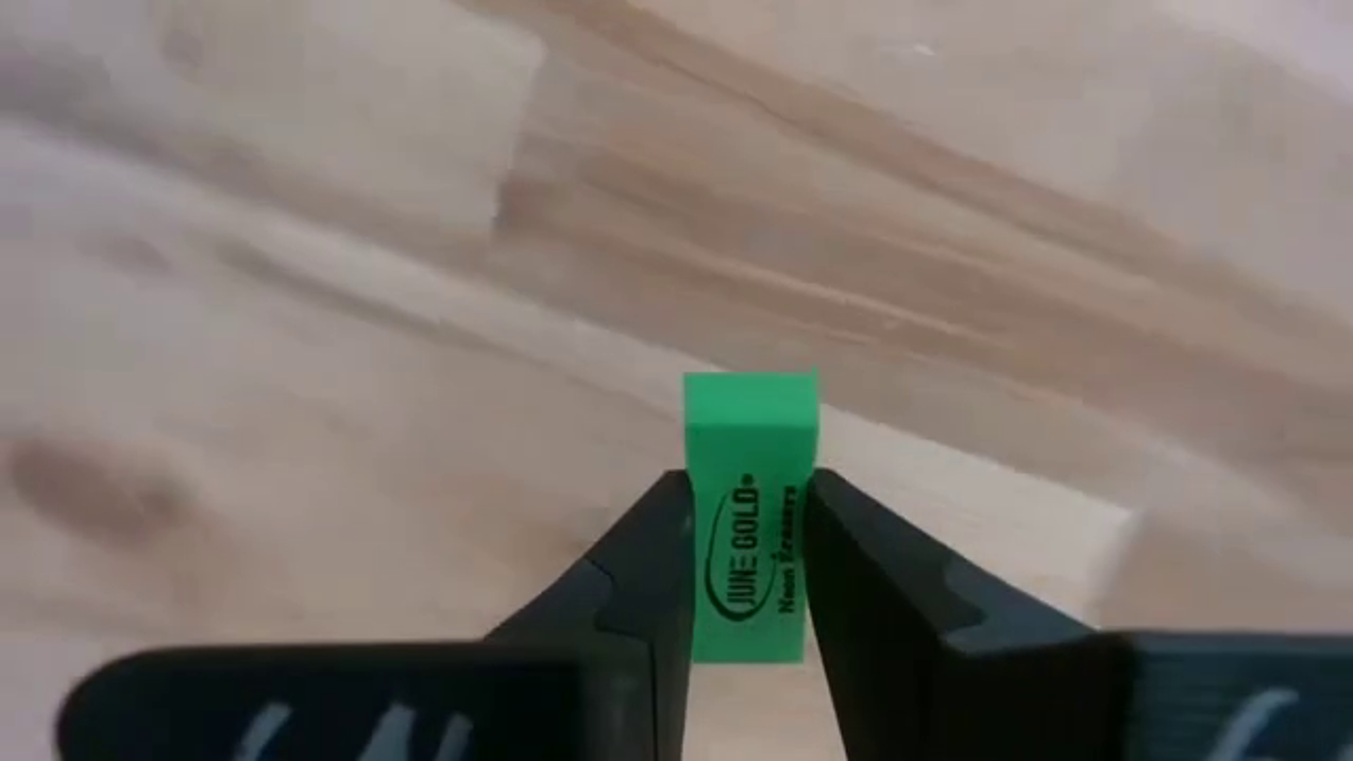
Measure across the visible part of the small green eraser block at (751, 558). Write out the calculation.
True size ~ 4.4 cm
Edges: (751, 373), (751, 662)
Apparent size = 662 - 373 = 289 px
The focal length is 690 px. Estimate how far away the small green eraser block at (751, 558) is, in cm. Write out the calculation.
Depth = focal length * true size / apparent size = 690 * 4.4 / 289 = 10.5 cm
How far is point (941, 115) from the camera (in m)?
0.124
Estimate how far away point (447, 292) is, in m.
0.128
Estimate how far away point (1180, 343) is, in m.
0.137
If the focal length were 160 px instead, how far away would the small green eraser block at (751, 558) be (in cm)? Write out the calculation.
Depth = focal length * true size / apparent size = 160 * 4.4 / 289 = 2.4 cm
